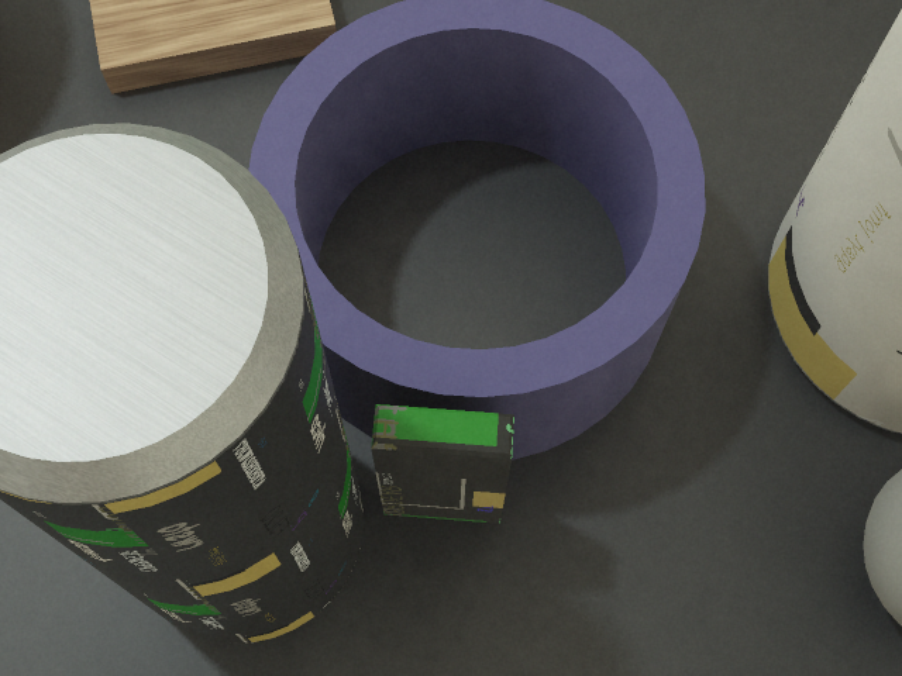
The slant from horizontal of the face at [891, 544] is 67°.
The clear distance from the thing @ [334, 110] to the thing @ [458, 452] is 0.005 m.
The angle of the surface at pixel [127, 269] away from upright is 90°.
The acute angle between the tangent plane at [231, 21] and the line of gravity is 90°.
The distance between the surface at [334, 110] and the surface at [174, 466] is 0.141 m.
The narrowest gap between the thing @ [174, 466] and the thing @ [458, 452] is 0.004 m.
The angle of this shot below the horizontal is 69°.
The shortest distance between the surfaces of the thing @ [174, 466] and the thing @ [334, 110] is 0.007 m.
